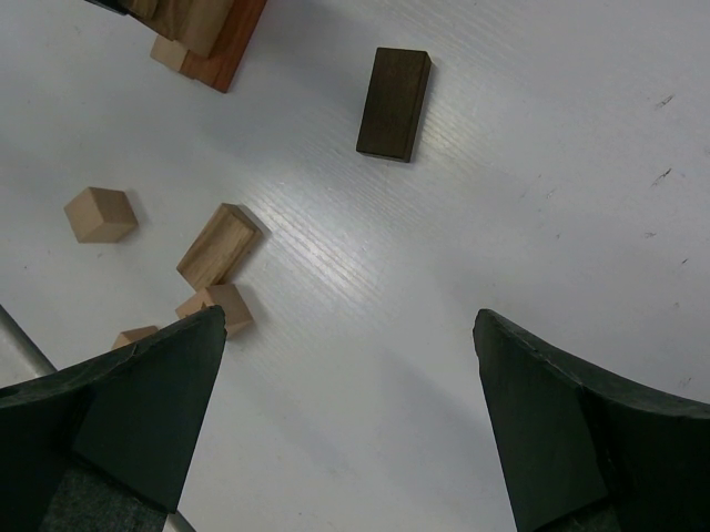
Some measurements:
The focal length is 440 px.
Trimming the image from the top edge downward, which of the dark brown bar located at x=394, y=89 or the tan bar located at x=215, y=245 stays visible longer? the tan bar
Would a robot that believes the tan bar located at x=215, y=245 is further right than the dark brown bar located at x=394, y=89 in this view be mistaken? yes
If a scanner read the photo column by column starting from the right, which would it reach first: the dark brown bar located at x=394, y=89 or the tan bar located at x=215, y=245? the dark brown bar
